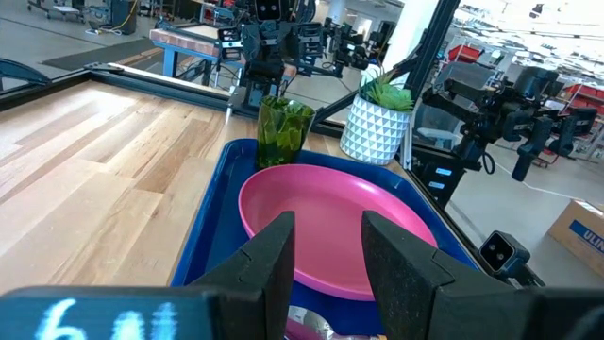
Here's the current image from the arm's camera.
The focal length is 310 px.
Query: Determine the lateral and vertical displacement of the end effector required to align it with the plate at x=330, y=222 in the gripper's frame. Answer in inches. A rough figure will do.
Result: Right: 1 in / down: 6 in.
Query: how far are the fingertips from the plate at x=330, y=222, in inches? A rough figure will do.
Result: 12 in.
